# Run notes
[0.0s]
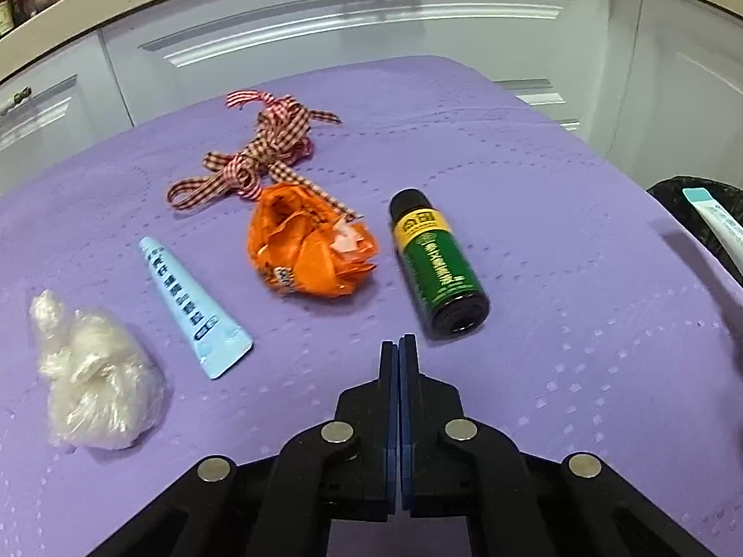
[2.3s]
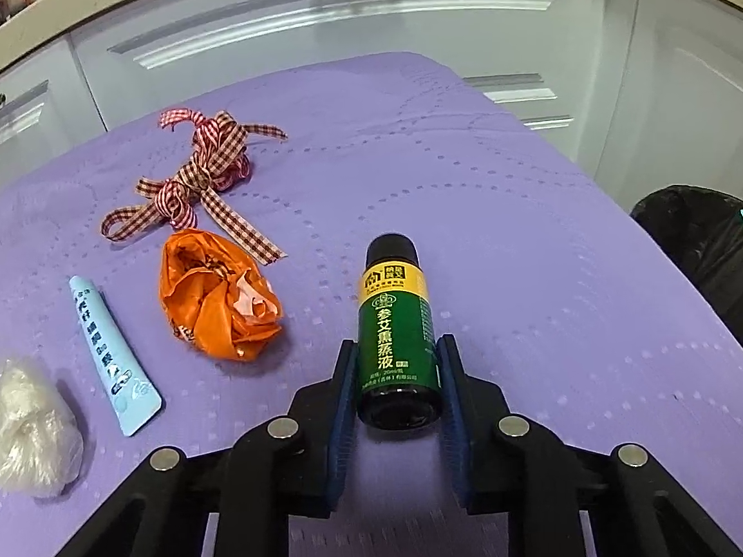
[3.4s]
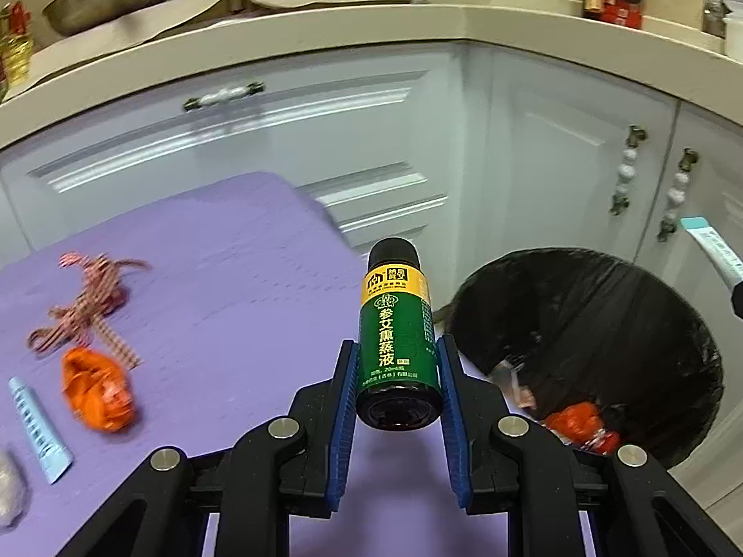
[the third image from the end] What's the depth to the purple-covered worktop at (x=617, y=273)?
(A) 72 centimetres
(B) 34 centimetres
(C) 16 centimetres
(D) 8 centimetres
C
